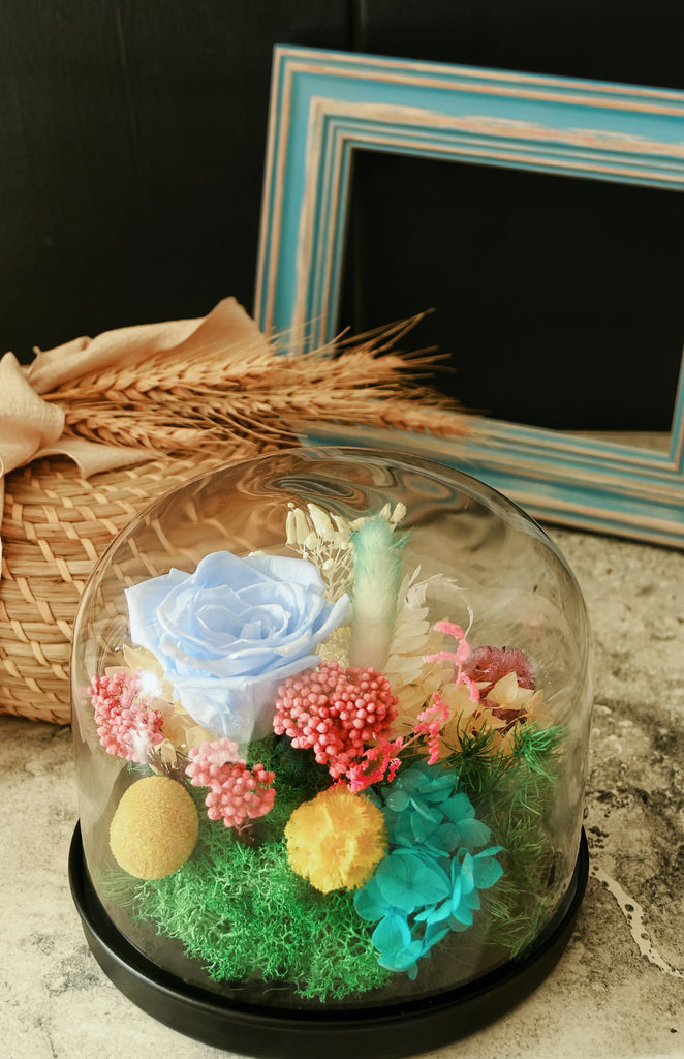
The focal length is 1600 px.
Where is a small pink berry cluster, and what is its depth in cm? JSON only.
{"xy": [335, 713], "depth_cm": 40.8}
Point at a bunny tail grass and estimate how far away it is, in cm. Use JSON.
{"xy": [375, 591], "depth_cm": 43.4}
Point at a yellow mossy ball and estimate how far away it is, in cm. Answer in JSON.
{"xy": [154, 828], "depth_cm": 42.3}
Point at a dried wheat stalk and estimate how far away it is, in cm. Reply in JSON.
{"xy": [258, 394], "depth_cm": 57.6}
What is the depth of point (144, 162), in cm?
72.8
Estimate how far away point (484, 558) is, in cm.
46.9
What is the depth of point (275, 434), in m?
0.599
